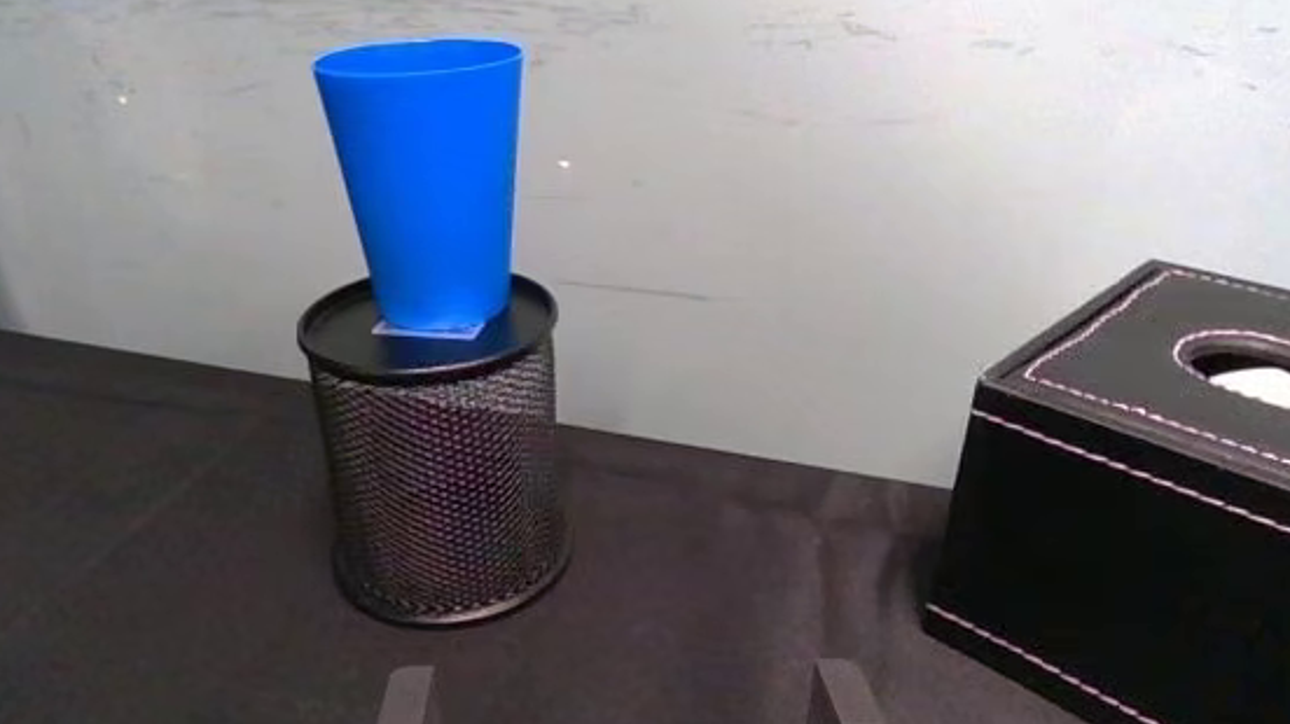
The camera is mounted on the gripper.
I'm curious how wide the blue cup at pixel column 424, row 176 is. Reply in plain English.
=> To grasp the blue cup at pixel column 424, row 176, the gripper must open about 5.1 cm.
What would a ruler say the blue cup at pixel column 424, row 176 is, lengthwise? Reply in plain English.
=> Judging from the image, the blue cup at pixel column 424, row 176 is about 9.7 cm long.
For this image, determine the depth of the black tissue box at pixel column 1143, row 514. Reply in plain English.
=> In this image, the depth of the black tissue box at pixel column 1143, row 514 is roughly 23.1 cm.
